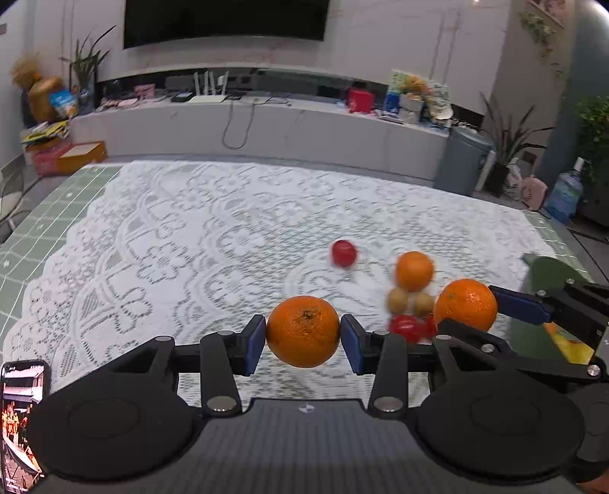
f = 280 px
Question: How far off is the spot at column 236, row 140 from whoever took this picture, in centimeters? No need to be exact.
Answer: 144

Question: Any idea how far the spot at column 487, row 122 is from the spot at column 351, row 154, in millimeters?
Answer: 1087

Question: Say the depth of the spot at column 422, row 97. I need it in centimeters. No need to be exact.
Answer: 144

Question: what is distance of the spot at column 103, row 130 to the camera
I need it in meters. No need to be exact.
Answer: 1.31

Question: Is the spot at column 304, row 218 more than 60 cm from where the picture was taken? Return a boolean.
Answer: false

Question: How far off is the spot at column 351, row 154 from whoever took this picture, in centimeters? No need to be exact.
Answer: 152

